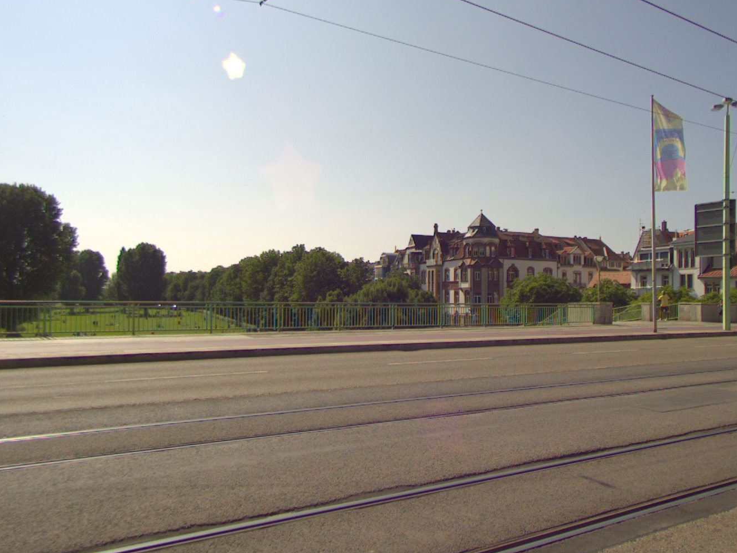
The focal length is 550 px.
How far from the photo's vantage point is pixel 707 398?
7.27 meters

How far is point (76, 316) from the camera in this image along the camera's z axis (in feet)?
56.6

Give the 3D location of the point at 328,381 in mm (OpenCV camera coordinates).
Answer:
(-678, 1719, 9313)

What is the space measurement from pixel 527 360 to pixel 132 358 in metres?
9.08

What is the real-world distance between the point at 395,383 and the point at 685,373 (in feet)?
18.3

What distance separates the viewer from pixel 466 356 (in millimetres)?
13273

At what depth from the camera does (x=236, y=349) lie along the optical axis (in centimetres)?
1429

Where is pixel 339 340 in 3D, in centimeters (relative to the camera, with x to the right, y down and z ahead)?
(-81, 176, 1569)

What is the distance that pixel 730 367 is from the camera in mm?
10741

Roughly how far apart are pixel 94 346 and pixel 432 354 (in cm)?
821

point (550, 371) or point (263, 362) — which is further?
point (263, 362)

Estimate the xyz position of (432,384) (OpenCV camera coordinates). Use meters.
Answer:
(0.97, 1.57, 8.23)

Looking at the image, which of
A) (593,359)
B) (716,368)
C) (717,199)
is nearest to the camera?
(716,368)

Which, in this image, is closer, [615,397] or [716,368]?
[615,397]

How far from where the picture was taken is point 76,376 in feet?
31.9

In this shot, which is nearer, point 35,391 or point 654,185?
point 35,391

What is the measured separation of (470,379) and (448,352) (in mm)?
5574

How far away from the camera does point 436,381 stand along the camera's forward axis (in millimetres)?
8337

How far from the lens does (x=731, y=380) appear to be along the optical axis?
8.92 meters

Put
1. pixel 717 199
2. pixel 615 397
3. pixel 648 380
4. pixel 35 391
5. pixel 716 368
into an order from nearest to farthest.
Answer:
pixel 615 397 < pixel 35 391 < pixel 648 380 < pixel 716 368 < pixel 717 199

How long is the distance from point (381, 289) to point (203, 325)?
28.6m

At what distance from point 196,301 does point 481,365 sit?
11168 mm

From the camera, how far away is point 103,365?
11422 mm
